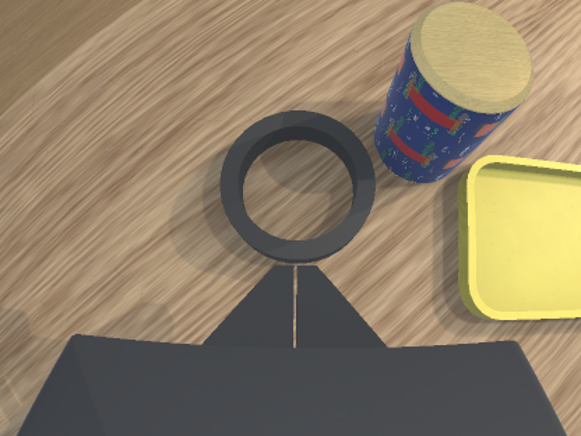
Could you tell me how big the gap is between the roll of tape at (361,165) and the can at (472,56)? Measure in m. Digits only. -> 0.012
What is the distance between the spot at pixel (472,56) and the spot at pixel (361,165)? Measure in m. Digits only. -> 0.109
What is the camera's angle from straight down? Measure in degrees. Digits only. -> 12
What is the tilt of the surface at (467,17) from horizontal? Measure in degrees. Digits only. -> 0
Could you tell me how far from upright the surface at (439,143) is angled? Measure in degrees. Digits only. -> 0
